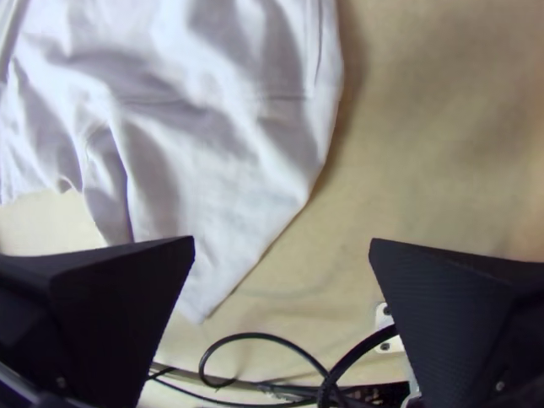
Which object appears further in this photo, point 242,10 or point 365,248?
point 365,248

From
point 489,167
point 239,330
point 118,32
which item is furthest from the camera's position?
point 239,330

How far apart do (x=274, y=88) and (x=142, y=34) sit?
0.316 ft

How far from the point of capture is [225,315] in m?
0.214

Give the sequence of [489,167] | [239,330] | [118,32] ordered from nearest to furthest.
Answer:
[489,167] → [118,32] → [239,330]

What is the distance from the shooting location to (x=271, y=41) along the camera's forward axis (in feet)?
0.439

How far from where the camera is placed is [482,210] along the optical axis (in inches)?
5.49

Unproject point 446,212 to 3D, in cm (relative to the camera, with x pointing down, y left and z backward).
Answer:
(0.8, -10.0, -14.6)

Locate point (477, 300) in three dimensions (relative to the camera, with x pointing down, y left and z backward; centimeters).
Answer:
(2.3, -4.5, -5.0)

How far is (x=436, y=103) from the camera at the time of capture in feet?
0.412

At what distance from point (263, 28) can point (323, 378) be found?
0.876 ft

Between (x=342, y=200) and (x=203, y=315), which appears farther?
(x=203, y=315)

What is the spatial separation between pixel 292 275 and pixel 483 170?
0.134 metres

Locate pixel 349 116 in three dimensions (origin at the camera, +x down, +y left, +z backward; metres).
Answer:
(-0.044, -0.040, -0.140)

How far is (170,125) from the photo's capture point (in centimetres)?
16.5

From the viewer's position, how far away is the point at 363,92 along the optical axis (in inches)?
5.26

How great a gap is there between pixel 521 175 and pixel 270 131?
154 mm

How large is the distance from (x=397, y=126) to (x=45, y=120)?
0.918 ft

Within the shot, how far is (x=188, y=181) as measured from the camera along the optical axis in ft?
0.578

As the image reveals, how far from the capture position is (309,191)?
0.521ft

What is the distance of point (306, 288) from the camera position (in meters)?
0.186

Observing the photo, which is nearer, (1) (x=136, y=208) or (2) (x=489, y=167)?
(2) (x=489, y=167)

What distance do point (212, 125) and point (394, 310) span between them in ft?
0.432
